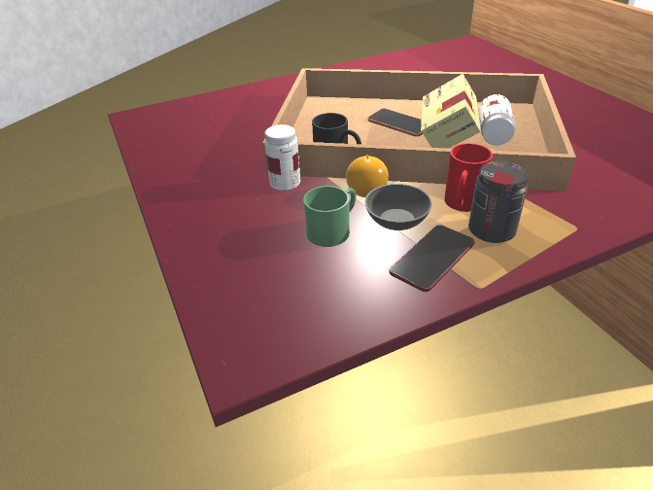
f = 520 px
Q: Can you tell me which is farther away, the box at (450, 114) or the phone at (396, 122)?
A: the phone
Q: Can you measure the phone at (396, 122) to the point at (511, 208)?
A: around 18.8 inches
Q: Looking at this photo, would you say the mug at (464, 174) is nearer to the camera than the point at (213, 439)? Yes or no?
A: yes
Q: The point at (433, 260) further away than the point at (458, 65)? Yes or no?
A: no
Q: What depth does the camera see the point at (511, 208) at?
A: around 33.0 inches
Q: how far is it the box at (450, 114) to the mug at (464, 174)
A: around 8.7 inches
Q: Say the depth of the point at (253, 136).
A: around 48.3 inches
